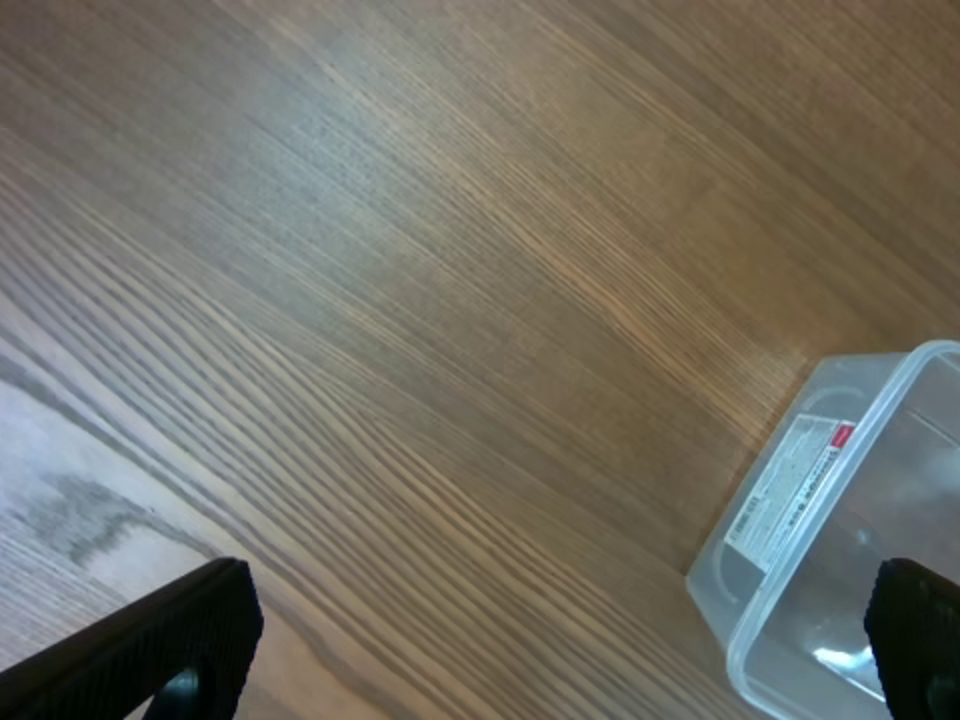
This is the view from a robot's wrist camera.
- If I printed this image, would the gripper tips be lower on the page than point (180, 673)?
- no
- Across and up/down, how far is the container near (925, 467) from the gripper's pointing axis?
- 8.5 in right; 6.2 in down
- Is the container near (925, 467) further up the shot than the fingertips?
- yes
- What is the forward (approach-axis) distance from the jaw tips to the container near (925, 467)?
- 10.1 in
